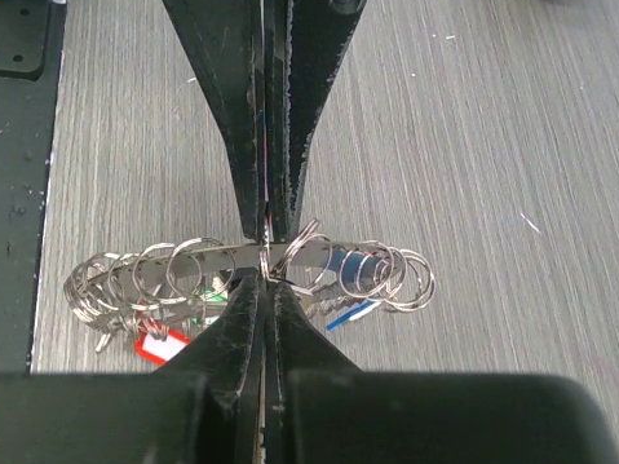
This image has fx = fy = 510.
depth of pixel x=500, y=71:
0.480 metres
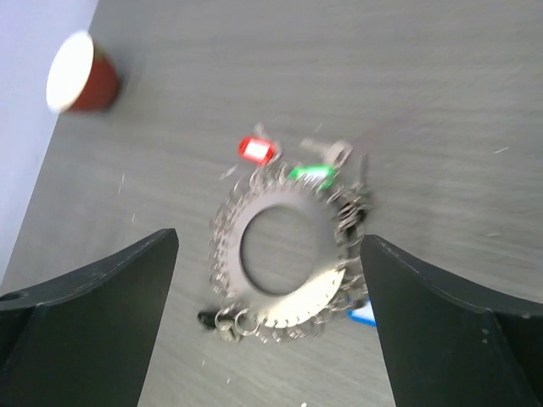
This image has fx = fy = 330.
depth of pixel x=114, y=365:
0.095 metres
